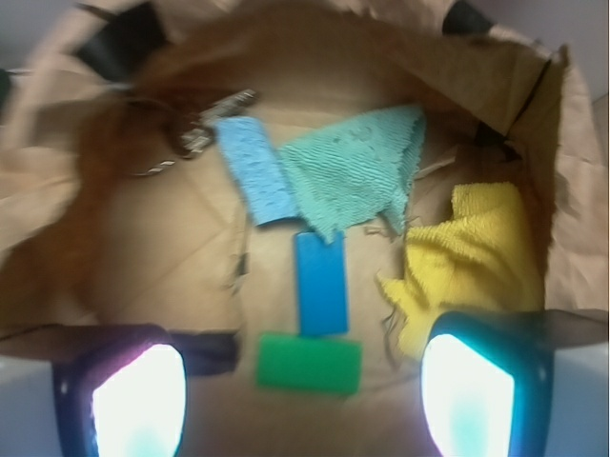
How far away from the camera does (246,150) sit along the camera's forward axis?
19.8cm

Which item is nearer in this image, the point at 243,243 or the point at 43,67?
the point at 43,67

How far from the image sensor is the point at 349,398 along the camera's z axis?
20.0cm

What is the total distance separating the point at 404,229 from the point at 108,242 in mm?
195

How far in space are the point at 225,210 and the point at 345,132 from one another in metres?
0.095

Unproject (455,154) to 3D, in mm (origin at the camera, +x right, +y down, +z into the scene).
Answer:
(115, -55, 214)

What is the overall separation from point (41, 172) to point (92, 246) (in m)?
0.089

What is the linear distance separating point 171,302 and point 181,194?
0.071m

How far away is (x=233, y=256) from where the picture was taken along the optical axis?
207 mm

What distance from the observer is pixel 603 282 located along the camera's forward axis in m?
0.107

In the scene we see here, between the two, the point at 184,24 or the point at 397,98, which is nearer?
the point at 184,24

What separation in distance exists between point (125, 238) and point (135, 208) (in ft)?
0.067

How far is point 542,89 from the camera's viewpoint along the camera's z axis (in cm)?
12.2

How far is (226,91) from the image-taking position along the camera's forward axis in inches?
8.27

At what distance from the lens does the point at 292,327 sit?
203 millimetres

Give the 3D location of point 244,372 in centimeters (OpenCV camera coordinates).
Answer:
(-2.9, 8.9, 19.9)

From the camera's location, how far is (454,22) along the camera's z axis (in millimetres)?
122

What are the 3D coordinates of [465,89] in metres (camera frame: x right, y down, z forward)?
(0.089, -0.073, 0.153)

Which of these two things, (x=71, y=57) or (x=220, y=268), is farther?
(x=220, y=268)

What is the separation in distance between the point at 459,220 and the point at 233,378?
16.7cm

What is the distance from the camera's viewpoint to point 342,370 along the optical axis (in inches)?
7.58
